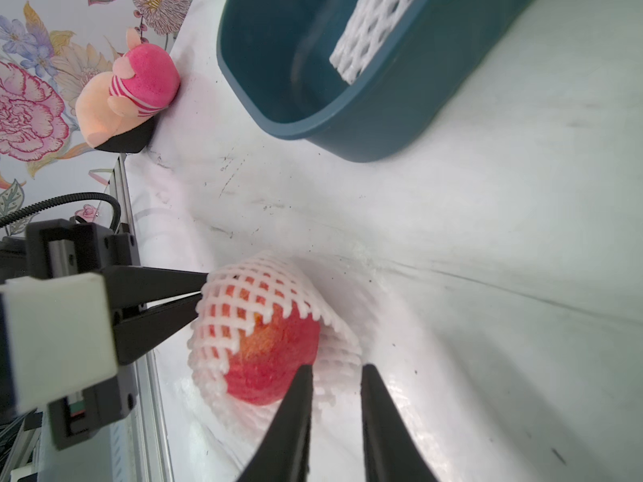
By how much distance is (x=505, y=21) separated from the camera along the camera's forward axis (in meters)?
0.116

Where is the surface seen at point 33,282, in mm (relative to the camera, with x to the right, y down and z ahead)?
(-78, 10, 78)

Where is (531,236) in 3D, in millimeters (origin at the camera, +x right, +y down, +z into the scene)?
(86, -2, 105)

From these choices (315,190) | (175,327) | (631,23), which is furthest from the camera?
(315,190)

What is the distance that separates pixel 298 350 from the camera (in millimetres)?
121

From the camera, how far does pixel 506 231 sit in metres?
0.111

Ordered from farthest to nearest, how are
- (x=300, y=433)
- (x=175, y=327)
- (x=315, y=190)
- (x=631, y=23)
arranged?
(x=315, y=190) > (x=175, y=327) > (x=631, y=23) > (x=300, y=433)

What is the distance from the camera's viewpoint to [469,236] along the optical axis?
0.396ft

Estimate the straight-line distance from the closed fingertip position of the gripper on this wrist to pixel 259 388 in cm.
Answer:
3.8

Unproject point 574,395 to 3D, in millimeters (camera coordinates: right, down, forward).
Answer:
(90, 51, 93)

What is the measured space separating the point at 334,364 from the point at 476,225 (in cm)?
9.7

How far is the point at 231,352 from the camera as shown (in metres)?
0.118

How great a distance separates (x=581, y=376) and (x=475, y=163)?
0.284ft

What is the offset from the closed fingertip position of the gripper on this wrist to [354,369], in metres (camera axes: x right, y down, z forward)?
(0.012, 0.017, 0.050)

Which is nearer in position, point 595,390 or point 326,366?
point 595,390

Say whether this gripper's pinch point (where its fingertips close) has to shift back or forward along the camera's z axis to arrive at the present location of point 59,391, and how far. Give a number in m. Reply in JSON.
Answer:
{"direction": "back", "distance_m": 0.018}

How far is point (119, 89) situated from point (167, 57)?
3.13 inches

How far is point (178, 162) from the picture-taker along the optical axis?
37.1 cm

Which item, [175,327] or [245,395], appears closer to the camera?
[245,395]

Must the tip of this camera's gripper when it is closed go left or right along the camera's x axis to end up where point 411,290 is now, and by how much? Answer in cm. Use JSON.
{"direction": "right", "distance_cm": 4.0}

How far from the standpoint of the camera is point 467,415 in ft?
0.374

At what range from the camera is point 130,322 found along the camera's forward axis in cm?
14.1

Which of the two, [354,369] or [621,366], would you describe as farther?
[354,369]

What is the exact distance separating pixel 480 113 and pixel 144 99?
44.6cm

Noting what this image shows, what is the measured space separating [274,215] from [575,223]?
17.9cm

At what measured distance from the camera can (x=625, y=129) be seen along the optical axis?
9.1 cm

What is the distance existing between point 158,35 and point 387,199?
60.8 cm
